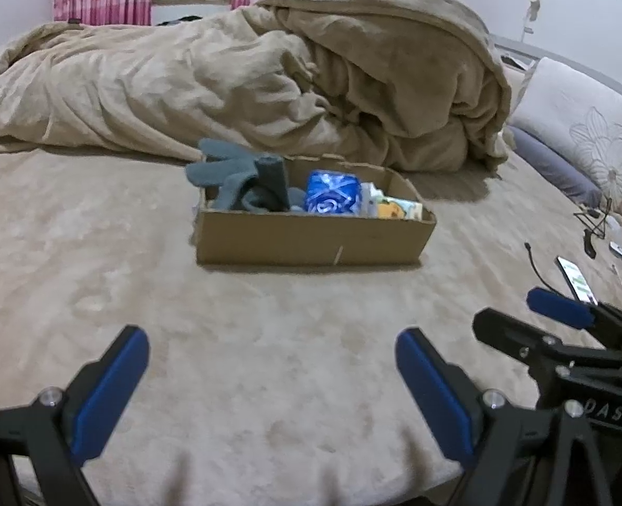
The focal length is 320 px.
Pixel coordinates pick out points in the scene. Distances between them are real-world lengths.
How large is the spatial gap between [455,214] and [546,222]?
32.5 cm

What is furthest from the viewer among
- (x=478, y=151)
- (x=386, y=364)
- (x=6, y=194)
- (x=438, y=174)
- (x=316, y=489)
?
(x=478, y=151)

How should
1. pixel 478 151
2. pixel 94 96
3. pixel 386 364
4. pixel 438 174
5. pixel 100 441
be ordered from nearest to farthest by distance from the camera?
pixel 100 441
pixel 386 364
pixel 94 96
pixel 438 174
pixel 478 151

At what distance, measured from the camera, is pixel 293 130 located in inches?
18.35

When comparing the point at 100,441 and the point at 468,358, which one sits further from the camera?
the point at 468,358

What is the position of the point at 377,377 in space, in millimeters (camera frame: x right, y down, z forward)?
(59, 106, 258)

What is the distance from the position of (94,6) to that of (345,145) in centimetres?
269.5

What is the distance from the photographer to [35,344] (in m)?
0.186

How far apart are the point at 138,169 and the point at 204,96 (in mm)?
148

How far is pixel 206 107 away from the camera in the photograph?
1.385 ft

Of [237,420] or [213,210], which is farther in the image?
[213,210]

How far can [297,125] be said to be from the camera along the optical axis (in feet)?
1.516

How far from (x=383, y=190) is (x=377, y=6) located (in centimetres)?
27.1

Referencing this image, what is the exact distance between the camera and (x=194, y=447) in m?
0.181

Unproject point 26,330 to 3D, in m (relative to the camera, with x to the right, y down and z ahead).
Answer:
(-0.240, 0.071, 0.190)

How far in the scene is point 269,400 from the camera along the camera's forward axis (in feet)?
0.728

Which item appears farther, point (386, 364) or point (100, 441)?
point (386, 364)

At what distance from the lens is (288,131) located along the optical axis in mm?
462

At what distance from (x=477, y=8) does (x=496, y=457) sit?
263.8 centimetres

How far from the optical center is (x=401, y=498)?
0.193 metres

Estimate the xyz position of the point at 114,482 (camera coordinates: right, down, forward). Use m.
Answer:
(-0.123, 0.155, 0.143)

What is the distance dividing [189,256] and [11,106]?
20.06 inches

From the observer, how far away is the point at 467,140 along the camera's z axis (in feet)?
2.263
